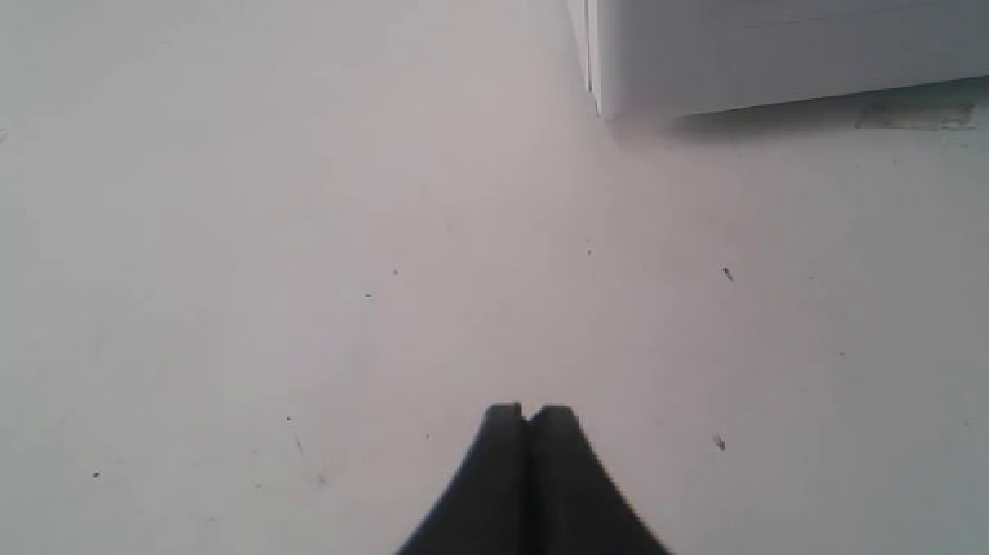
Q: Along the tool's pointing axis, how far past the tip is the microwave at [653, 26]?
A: approximately 24.1 cm
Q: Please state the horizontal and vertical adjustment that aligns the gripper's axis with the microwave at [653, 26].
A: right by 5.3 cm, then up by 4.1 cm
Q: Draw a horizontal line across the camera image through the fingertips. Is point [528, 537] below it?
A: yes
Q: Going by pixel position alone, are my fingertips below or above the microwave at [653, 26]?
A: below
